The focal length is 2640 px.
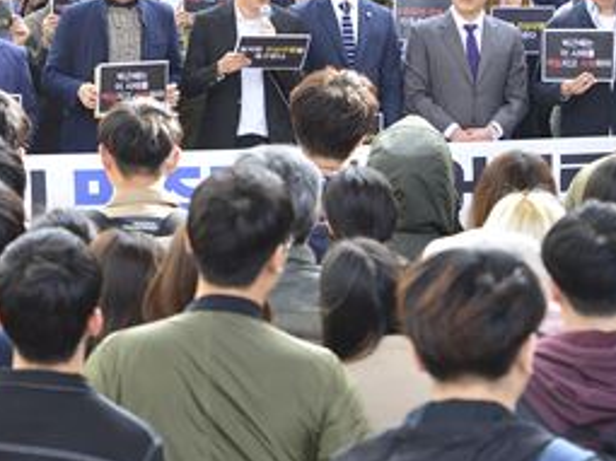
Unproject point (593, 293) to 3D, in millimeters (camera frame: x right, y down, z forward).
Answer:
(590, 130, 5530)

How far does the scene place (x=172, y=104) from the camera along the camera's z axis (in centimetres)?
1245

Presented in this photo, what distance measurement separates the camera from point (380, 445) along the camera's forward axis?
15.6 feet

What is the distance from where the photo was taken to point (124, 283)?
641cm

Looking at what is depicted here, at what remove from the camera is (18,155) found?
25.0ft

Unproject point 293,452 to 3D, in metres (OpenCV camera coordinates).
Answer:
(-0.03, 0.47, 5.63)

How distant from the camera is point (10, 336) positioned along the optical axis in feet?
18.0

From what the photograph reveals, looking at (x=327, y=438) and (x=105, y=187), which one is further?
(x=105, y=187)

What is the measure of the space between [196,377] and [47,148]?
25.0 feet

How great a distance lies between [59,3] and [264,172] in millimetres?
8083

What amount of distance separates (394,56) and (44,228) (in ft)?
23.4

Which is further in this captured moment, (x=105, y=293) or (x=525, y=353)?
(x=105, y=293)

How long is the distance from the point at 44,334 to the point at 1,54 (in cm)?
698

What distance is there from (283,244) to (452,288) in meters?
1.07

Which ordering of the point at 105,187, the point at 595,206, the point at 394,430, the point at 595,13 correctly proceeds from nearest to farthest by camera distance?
the point at 394,430
the point at 595,206
the point at 105,187
the point at 595,13

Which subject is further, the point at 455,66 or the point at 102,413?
the point at 455,66

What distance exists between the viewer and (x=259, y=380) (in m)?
5.61

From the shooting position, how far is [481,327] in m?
4.76

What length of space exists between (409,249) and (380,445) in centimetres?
422

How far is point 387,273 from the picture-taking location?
6133mm

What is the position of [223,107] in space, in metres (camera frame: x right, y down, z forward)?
(-0.41, -0.60, 12.80)

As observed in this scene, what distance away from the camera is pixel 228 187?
5.77 m

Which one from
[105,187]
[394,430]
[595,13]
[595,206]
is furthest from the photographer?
[595,13]
